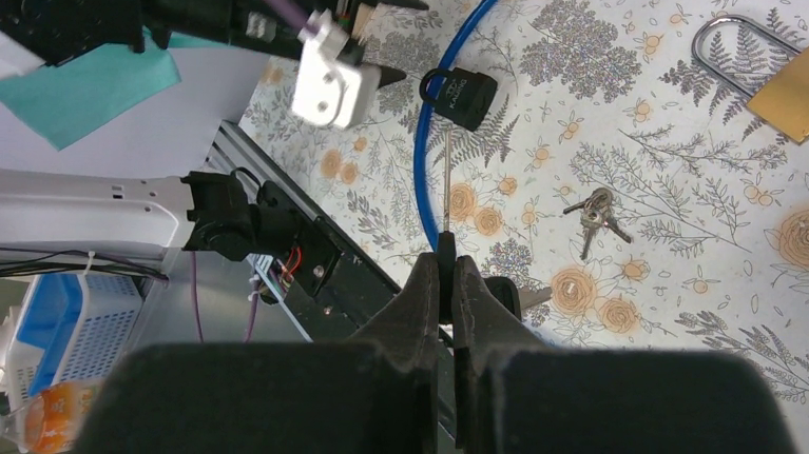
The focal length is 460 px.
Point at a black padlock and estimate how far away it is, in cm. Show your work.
Position in the image: (467, 93)
Edge pixels: (444, 116), (466, 71)
Size in pixels = √((466 - 444)² + (116 - 71)²) = 50 px
Real size ≈ 5.1 cm
Depth = focal length × real size / size in pixels = 460 × 5.1 / 50 = 46.9 cm
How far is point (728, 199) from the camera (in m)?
0.333
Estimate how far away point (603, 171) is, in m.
0.390
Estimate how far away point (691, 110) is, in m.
0.358
